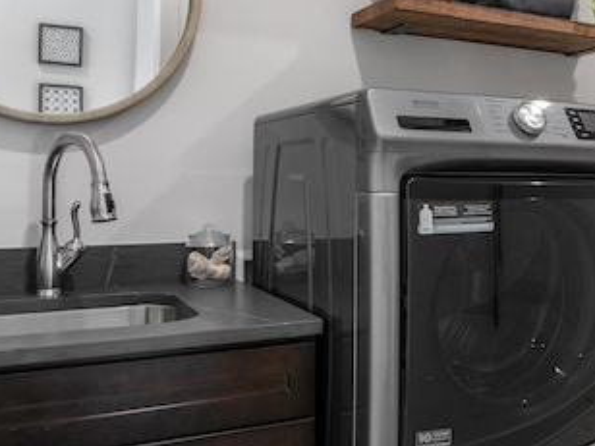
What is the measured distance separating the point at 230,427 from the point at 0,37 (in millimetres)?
1064

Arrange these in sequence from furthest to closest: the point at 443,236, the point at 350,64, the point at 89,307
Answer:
the point at 350,64 > the point at 89,307 > the point at 443,236

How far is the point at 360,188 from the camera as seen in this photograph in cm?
136

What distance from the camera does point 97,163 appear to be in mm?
1665

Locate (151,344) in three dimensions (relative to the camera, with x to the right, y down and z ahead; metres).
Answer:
(-0.24, 0.21, 1.35)

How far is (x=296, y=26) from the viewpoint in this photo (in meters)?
2.10

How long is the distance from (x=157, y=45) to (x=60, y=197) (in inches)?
17.5

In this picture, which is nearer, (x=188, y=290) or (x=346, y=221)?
(x=346, y=221)

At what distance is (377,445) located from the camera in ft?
4.48

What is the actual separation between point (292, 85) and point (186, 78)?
0.95ft

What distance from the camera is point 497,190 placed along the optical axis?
1416 mm

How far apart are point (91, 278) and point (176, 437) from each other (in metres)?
0.64

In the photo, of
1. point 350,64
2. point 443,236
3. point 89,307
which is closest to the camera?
point 443,236

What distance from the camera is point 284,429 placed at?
1.48 meters

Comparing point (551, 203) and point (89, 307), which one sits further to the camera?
point (89, 307)

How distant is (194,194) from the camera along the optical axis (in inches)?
79.5

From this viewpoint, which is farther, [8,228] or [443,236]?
[8,228]

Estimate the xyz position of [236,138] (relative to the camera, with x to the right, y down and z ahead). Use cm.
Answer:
(-16, -23, 206)

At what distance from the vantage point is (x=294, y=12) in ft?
6.87

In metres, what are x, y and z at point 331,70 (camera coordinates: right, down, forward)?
(0.10, -0.44, 2.15)

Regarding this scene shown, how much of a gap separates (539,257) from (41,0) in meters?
1.31

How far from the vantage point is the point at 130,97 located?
6.33ft

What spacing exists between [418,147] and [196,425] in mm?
643
